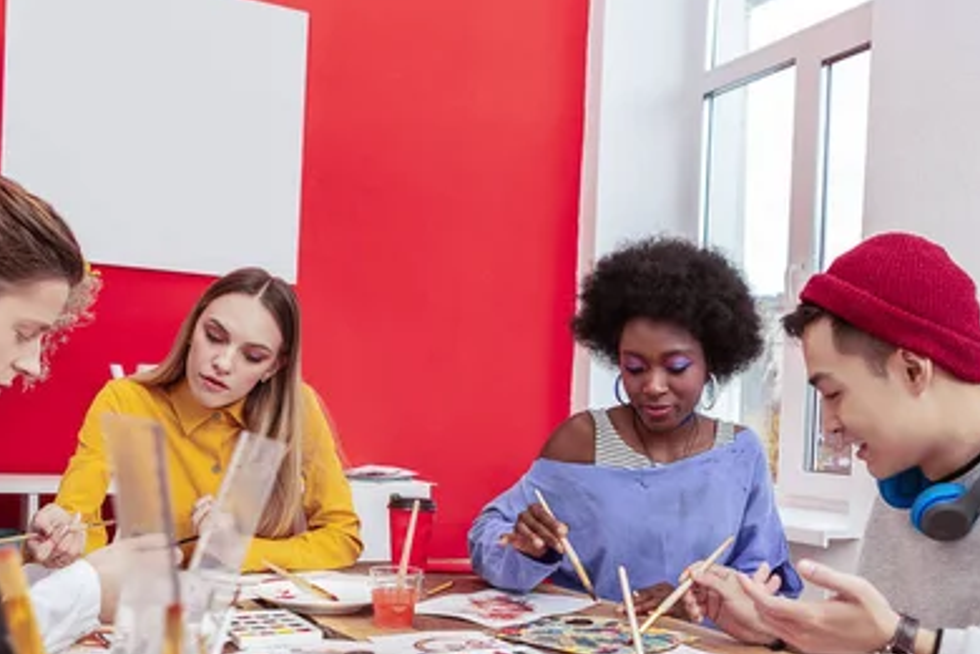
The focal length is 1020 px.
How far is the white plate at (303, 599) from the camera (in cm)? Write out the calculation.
Edges: (240, 593), (371, 588)
Real size: about 22.2 cm
Size in the image = sqrt((371 - 240)^2 + (593 - 588)^2) = 131 px
Distance = focal length * real size / size in the image = 1020 * 22.2 / 131 = 172.9 cm
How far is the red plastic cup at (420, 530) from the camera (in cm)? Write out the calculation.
Edges: (411, 497), (411, 566)
Real size: about 20.2 cm
Size in the image = 566 - 497 = 69 px
Distance = focal length * real size / size in the image = 1020 * 20.2 / 69 = 298.6 cm
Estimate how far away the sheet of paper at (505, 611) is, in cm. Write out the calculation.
Edges: (422, 600), (582, 609)
Real size: about 27.1 cm
Size in the image = sqrt((582 - 422)^2 + (609 - 600)^2) = 160 px
Distance = focal length * real size / size in the image = 1020 * 27.1 / 160 = 172.8 cm
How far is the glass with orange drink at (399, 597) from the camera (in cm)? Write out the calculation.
Edges: (396, 567), (396, 629)
Real size: about 9.3 cm
Size in the image = 629 - 567 = 62 px
Distance = focal length * real size / size in the image = 1020 * 9.3 / 62 = 153.0 cm
